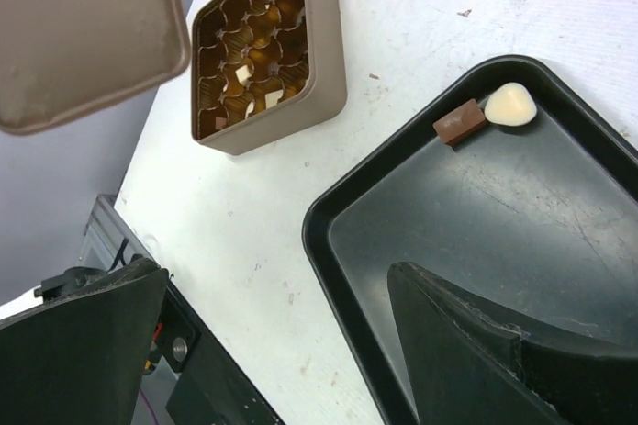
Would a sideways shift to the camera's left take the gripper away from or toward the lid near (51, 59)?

toward

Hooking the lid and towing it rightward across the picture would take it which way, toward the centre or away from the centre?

toward the centre

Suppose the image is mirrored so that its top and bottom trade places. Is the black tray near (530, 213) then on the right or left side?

right

